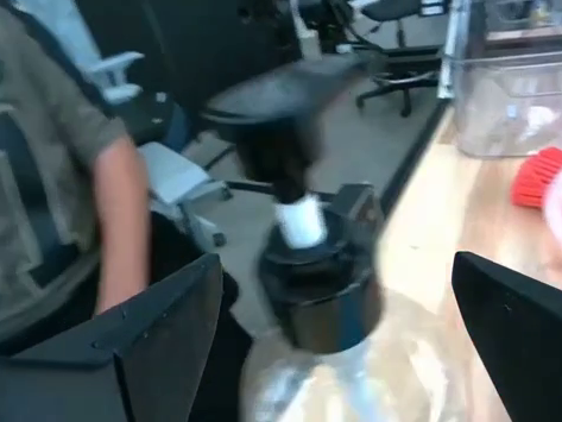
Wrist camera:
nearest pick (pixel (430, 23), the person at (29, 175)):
the person at (29, 175)
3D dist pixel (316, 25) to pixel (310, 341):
679 millimetres
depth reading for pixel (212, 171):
2399 millimetres
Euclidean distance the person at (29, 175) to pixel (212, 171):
2012 millimetres
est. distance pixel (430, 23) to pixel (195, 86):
1563 millimetres
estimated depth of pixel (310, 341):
92 millimetres
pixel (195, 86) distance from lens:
2671 millimetres
